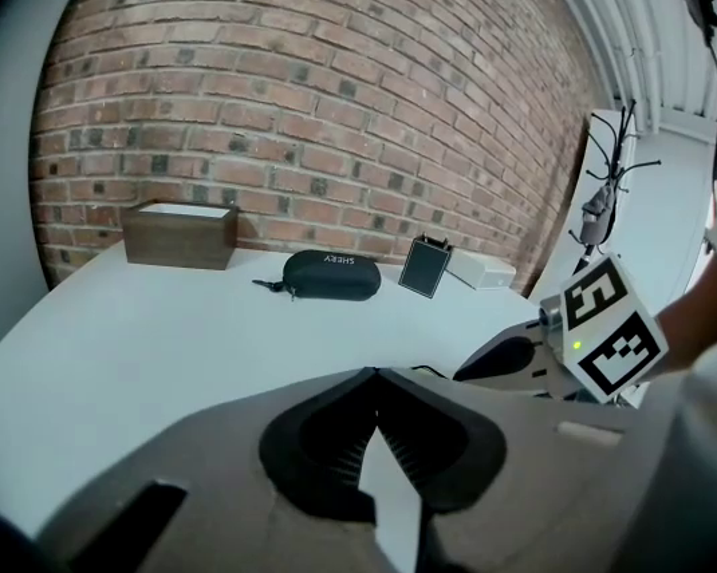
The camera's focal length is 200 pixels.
How far apart, point to point, are the spot at pixel (312, 263) and the spot at pixel (299, 90), in mm?
Answer:
369 millimeters
Looking at this photo, what's the depth of the spot at pixel (434, 406), in mm?
Answer:
63 millimeters
how far apart the spot at pixel (223, 241) and the spot at pixel (477, 202)
[mm]
Answer:
746 millimeters
